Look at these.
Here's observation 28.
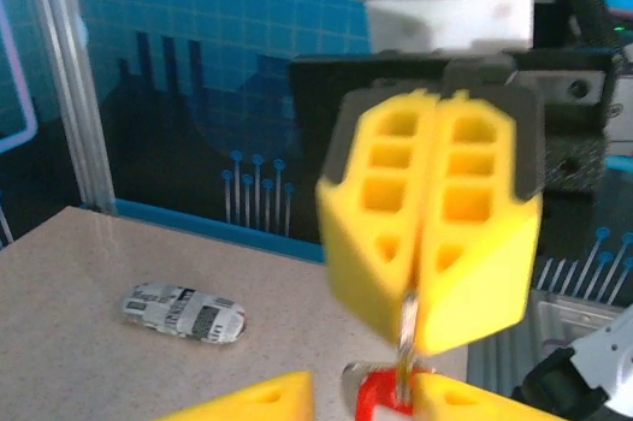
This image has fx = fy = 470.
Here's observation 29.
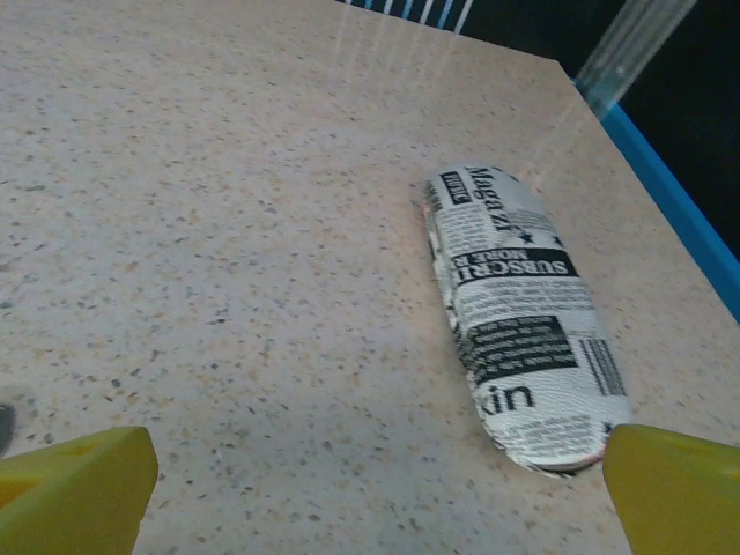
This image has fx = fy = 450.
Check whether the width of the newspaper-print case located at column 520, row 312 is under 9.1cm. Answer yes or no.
Yes.

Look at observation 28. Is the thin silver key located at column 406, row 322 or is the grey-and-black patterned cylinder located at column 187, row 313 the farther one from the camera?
The grey-and-black patterned cylinder is more distant.

